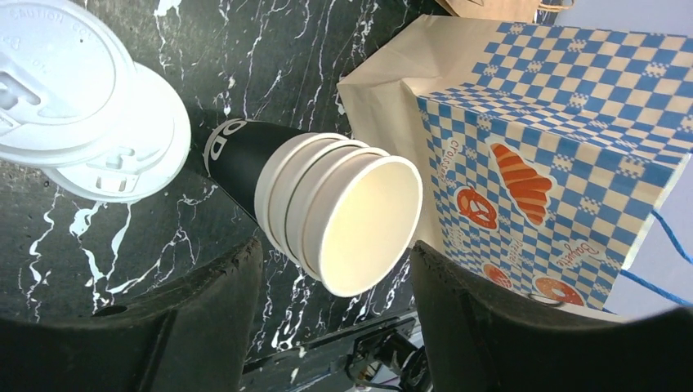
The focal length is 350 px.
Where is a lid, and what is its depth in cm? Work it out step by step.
Position in the image: (131, 171)
Endpoints: (87, 198), (177, 95)
Span in the image = √((177 − 87)² + (198 − 95)²) = 137 px
Actual span ≈ 8.3 cm
Depth = focal length × actual span / span in the image = 350 × 8.3 / 137 = 21.2 cm
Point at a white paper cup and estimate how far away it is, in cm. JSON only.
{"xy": [364, 211], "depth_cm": 21.9}
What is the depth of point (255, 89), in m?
0.297
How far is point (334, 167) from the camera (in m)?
0.189
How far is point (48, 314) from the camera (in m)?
0.246
